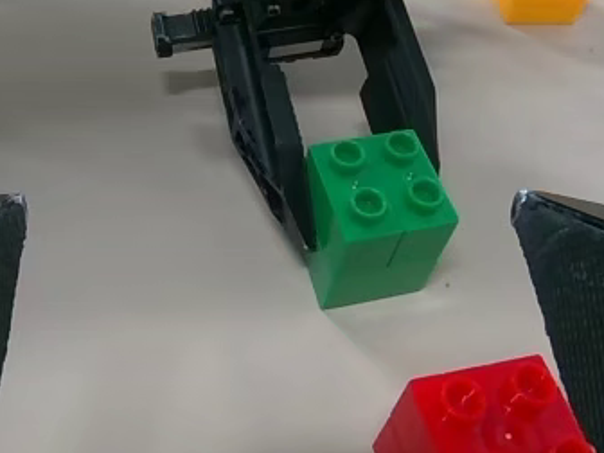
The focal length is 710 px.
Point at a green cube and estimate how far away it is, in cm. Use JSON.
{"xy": [385, 214], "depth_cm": 17.7}
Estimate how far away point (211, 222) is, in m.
0.220
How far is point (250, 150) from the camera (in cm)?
21.3
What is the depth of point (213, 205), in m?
0.224
